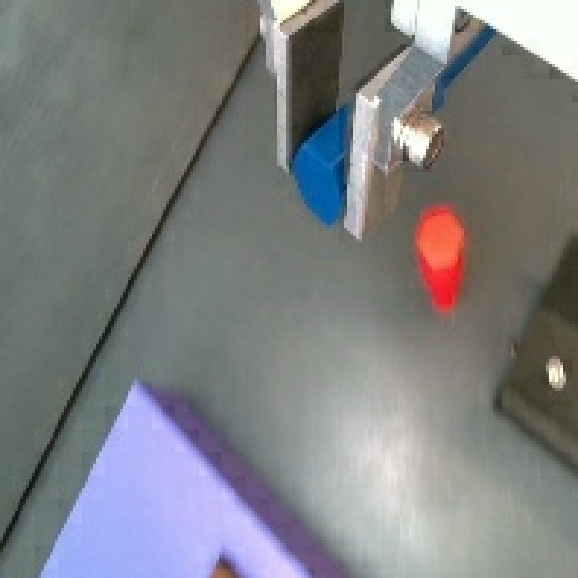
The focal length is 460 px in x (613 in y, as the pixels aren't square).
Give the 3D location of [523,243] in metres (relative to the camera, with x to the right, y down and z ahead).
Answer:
(0.157, -0.023, 0.297)

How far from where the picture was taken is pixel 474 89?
325mm

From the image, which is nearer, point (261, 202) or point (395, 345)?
point (395, 345)

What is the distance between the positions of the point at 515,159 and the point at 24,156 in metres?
0.352

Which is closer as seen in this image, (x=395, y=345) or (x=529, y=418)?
(x=529, y=418)

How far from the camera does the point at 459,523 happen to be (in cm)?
28.2

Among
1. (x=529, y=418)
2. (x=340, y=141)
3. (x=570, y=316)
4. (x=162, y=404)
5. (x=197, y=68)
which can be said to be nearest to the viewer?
(x=340, y=141)

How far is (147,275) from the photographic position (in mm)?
388

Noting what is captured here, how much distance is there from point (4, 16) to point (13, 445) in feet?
0.793

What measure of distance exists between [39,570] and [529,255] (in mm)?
409

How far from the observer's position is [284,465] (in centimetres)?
32.4

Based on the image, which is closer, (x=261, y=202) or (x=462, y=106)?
(x=462, y=106)

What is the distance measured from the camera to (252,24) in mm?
384

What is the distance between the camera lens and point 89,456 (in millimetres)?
376

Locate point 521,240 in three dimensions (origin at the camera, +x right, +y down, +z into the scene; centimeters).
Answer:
(15.5, -2.4, 29.8)

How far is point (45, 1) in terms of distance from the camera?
1.066ft

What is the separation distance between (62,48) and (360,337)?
0.268 meters

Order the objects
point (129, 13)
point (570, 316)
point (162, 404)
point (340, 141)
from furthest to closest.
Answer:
1. point (129, 13)
2. point (162, 404)
3. point (570, 316)
4. point (340, 141)

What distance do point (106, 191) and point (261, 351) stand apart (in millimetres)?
156

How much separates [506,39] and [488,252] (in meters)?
0.124

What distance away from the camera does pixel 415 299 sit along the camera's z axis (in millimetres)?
314

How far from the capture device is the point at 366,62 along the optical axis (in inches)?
14.04

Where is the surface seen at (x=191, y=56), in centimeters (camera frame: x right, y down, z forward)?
(-7.9, -14.2, 37.0)
